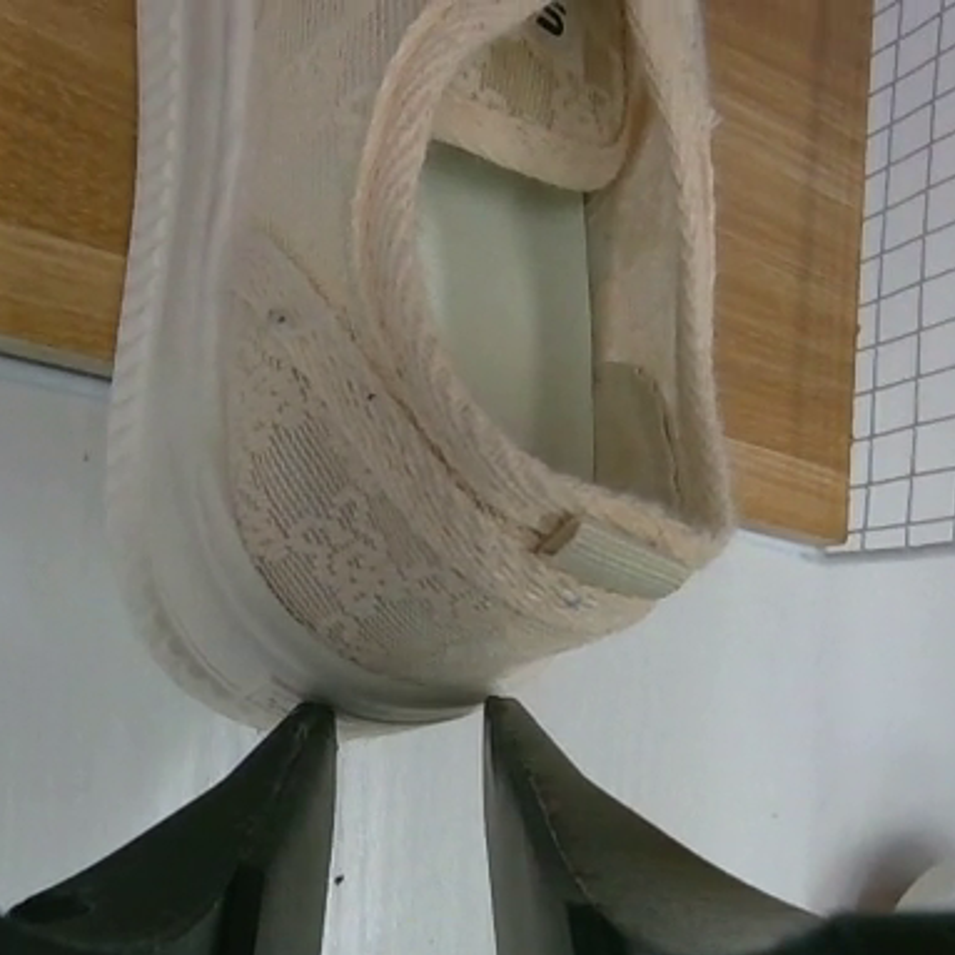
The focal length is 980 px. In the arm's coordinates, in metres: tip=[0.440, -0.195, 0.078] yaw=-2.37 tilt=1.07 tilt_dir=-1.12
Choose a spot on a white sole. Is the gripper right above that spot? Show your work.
White sole: pixel (218, 629)
Where the gripper would land: (405, 725)
Gap right in the picture ~ -0.026 m
Gap up in the picture ~ 0.014 m
Picture right, in the arm's axes = (cos(yaw), sin(yaw)) = (cos(-2.37), sin(-2.37)) = (-0.717, -0.697)
Picture up, in the arm's axes = (-sin(yaw), cos(yaw)) = (0.697, -0.717)
Move = gap right * picture right + gap up * picture up = -0.026 * (-0.717, -0.697) + 0.014 * (0.697, -0.717) = (0.028, 0.008) m
New position = tip + move = (0.440, -0.195) + (0.028, 0.008) = (0.468, -0.187) m
Length of the move = sqrt(0.028**2 + 0.008**2) = 0.029 m
Lined up (within 0.02 m)? 0.029 >= 0.02, so no
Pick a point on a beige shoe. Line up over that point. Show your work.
Beige shoe: pixel (345, 534)
Where the gripper would land: (405, 725)
Gap right in the picture ~ -0.021 m
Gap up in the picture ~ 0.024 m
Picture right, in the arm's axes = (cos(yaw), sin(yaw)) = (cos(-2.37), sin(-2.37)) = (-0.717, -0.697)
Picture up, in the arm's axes = (-sin(yaw), cos(yaw)) = (0.697, -0.717)
Move = gap right * picture right + gap up * picture up = -0.021 * (-0.717, -0.697) + 0.024 * (0.697, -0.717) = (0.032, -0.003) m
New position = tip + move = (0.440, -0.195) + (0.032, -0.003) = (0.472, -0.198) m
Length of the move = sqrt(0.032**2 + (-0.003)**2) = 0.032 m
Lined up to begin with (within 0.02 m)? 0.032 >= 0.02, so no
